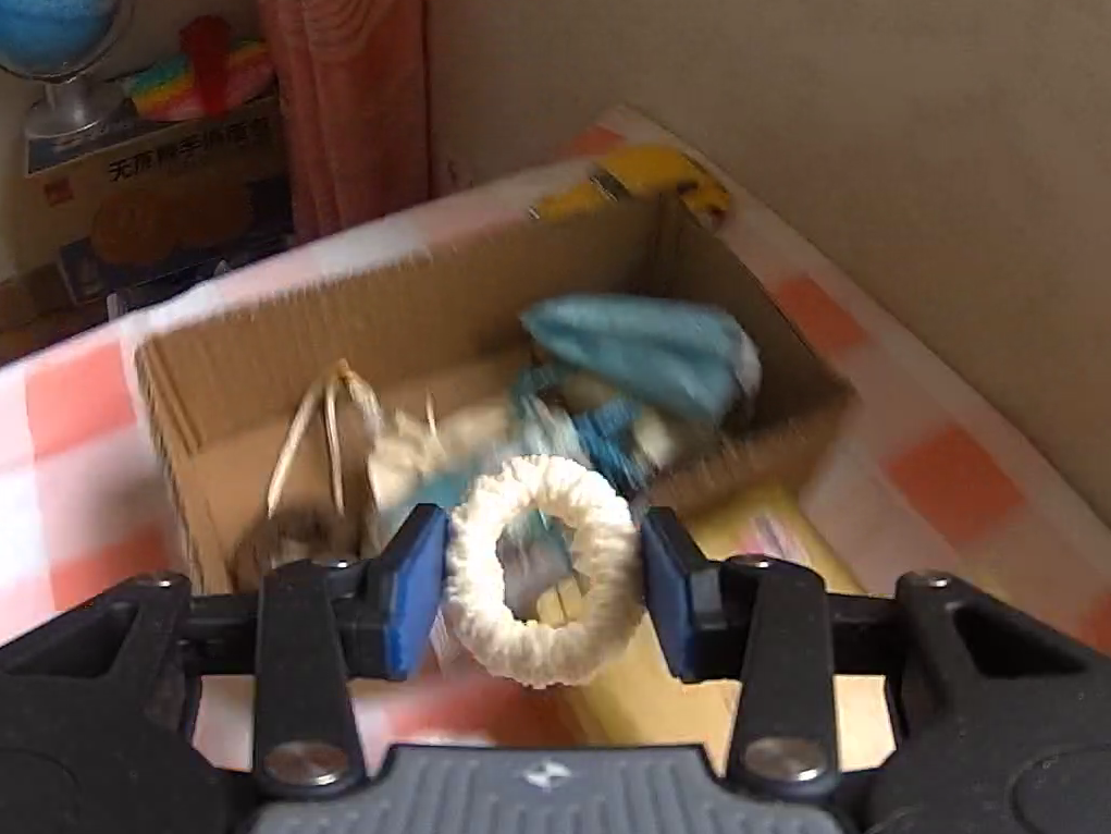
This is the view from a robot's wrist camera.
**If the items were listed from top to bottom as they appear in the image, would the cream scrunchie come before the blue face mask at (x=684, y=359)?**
no

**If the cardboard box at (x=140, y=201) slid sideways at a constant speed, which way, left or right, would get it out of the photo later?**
right

